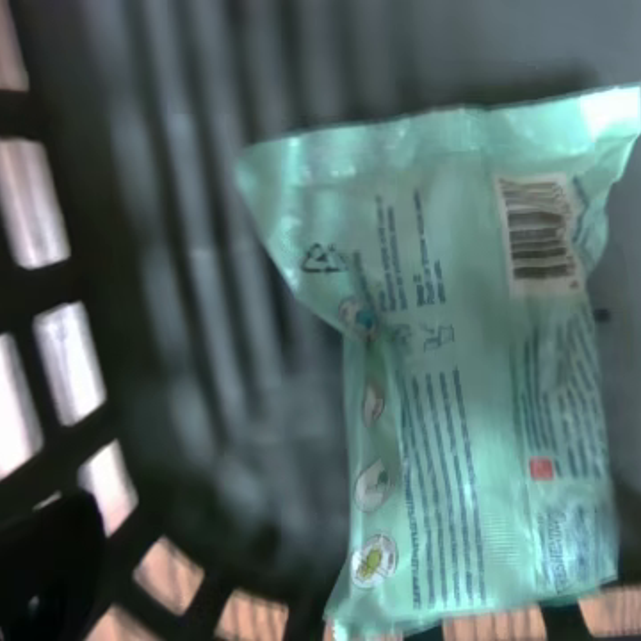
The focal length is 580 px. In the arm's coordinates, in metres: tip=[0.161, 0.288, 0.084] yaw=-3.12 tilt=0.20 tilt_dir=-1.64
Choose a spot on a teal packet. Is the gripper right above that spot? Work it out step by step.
Teal packet: at (433, 228)
Where the gripper would land: (389, 426)
Error right in the picture ≈ 0.009 m
Error up in the picture ≈ 0.044 m
Picture right, in the arm's axes = (cos(yaw), sin(yaw)) = (cos(-3.12), sin(-3.12)) = (-1.000, -0.022)
Picture up, in the arm's axes = (-sin(yaw), cos(yaw)) = (0.022, -1.000)
Move = error right × picture right + error up × picture up = 0.009 × (-1.000, -0.022) + 0.044 × (0.022, -1.000) = (-0.008, -0.044) m
New position = tip + move = (0.161, 0.288) + (-0.008, -0.044) = (0.153, 0.244) m
Length of the move = √((-0.008)² + (-0.044)²) = 0.045 m
Lined up (within 0.02 m)? 0.045 ≥ 0.02, so no
